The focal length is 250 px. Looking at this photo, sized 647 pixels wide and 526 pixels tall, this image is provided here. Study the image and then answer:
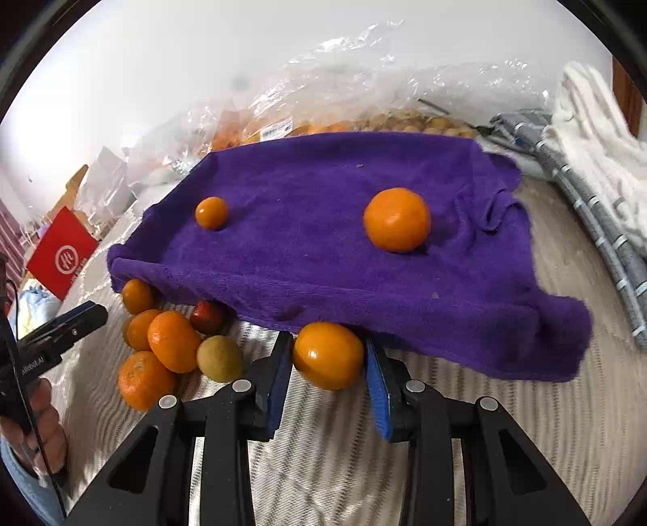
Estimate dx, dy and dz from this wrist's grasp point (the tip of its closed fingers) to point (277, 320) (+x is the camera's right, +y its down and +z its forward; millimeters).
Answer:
(-30, -11, 7)

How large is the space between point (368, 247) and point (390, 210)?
0.035 metres

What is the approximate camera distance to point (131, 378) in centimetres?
10.3

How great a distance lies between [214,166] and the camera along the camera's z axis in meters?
0.282

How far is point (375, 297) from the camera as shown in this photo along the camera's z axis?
0.105 metres

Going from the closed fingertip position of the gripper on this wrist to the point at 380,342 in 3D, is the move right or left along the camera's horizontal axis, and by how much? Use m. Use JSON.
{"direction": "right", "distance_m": 0.025}

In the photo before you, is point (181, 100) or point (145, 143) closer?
point (145, 143)

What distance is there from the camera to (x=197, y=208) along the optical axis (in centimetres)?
20.4

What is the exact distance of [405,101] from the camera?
0.801ft

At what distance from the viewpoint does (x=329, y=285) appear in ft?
0.504

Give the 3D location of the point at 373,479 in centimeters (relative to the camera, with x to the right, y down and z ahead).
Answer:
(2.1, 9.3, 8.4)

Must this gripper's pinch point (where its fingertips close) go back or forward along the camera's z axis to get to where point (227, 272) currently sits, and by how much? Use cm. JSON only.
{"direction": "forward", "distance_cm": 4.9}

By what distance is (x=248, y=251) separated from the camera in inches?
7.38

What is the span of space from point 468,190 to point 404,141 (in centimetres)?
8.8

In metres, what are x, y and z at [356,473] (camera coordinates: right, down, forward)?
(0.013, 0.091, 0.088)

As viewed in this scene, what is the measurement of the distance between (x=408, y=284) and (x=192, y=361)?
135mm

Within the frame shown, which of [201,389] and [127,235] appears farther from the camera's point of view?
[127,235]

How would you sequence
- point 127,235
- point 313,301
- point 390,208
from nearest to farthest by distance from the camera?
point 313,301 → point 390,208 → point 127,235

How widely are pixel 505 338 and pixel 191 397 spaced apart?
0.174 metres

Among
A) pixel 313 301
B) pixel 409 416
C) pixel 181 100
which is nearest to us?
pixel 409 416

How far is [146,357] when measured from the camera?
116mm

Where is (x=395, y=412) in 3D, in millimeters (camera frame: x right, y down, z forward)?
(21, 43, 68)

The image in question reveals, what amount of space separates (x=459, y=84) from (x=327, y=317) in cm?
29.2

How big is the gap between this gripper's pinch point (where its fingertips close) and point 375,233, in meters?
0.070

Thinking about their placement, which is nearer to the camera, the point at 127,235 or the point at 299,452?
the point at 299,452

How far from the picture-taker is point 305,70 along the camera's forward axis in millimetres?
279

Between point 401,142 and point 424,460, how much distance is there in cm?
25.6
